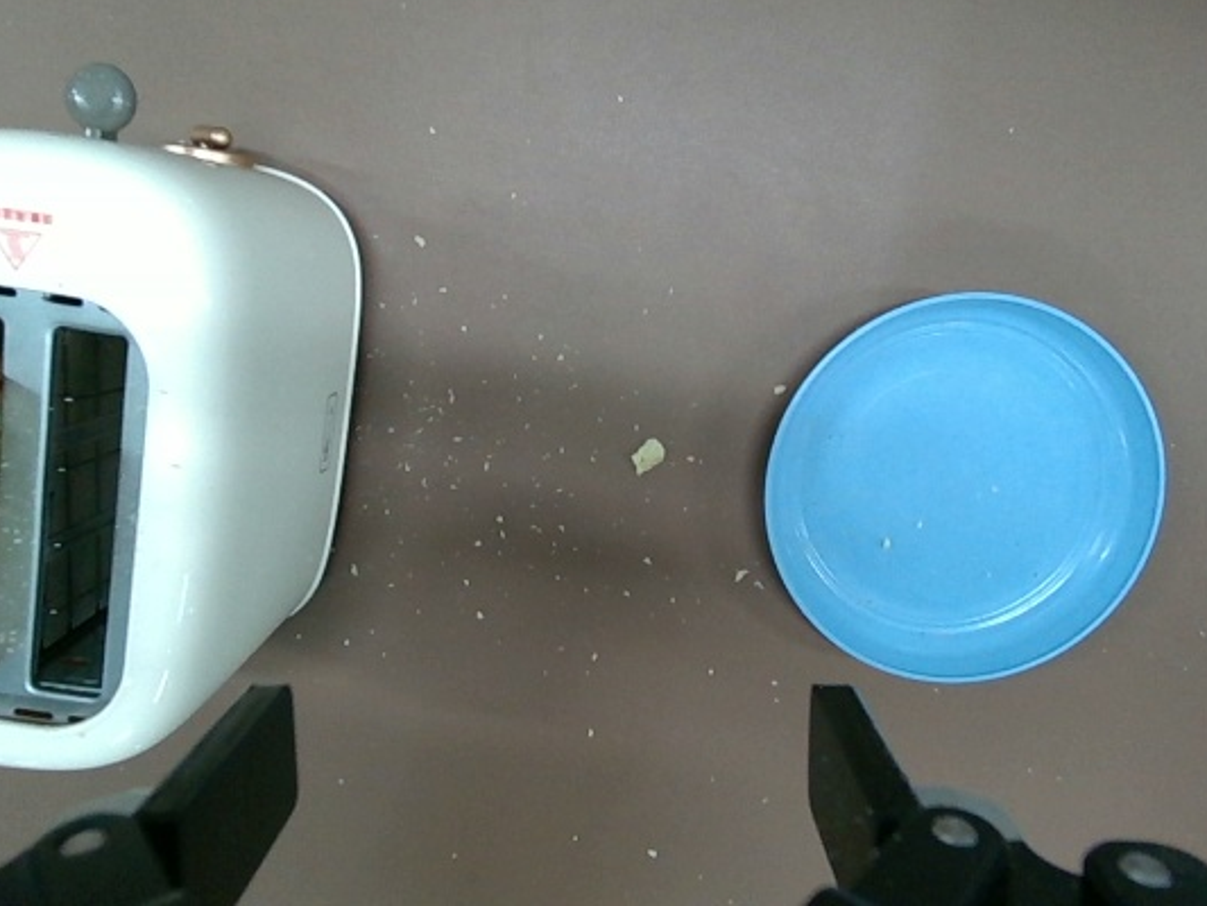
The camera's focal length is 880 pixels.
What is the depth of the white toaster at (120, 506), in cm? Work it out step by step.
Physical span ≈ 24.0 cm
Edges: (120, 73), (120, 759)
Span in pixels = 759 − 73 = 686 px
Depth = focal length × physical span / span in pixels = 880 × 24.0 / 686 = 30.8 cm
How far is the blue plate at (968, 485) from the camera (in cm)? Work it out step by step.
Physical span ≈ 19.8 cm
Edges: (766, 488), (1162, 488)
Span in pixels = 1162 − 766 = 396 px
Depth = focal length × physical span / span in pixels = 880 × 19.8 / 396 = 44.0 cm
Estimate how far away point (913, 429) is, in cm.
44.7
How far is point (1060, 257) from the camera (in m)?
0.44
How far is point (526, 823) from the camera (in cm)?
48.4
